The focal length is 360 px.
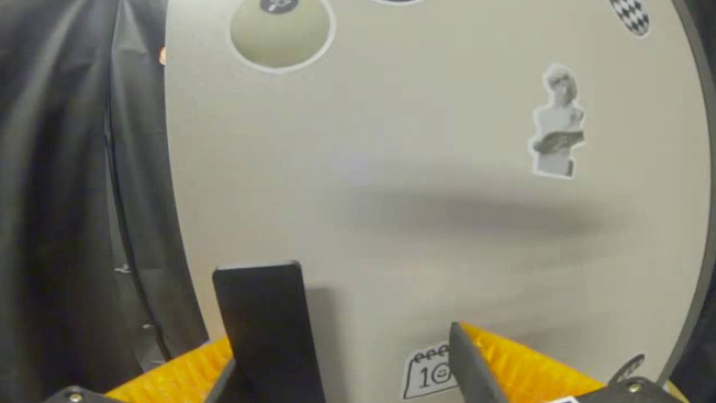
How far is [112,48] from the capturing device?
674 millimetres

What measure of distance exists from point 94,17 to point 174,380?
39.69 inches

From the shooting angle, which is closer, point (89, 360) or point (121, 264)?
point (89, 360)

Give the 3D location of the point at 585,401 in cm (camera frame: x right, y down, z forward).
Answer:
(6.2, 6.3, 6.9)

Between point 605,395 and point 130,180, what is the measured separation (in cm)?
86.1

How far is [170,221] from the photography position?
721 millimetres

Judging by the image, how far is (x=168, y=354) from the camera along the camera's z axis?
29.00 inches

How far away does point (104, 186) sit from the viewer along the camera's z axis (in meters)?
0.68

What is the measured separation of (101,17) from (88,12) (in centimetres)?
4.5

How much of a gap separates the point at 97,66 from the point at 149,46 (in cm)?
14.8

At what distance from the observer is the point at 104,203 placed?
0.67 metres

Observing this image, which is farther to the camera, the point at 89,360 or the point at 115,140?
the point at 115,140

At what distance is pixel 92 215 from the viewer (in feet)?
2.11

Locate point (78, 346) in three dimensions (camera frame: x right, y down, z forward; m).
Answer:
(-0.594, 0.360, 0.531)

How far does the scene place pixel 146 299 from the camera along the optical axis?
0.72 m

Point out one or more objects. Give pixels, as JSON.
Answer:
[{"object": "cabinet door", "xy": [437, 168]}]

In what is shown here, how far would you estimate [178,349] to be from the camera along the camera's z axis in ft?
2.42
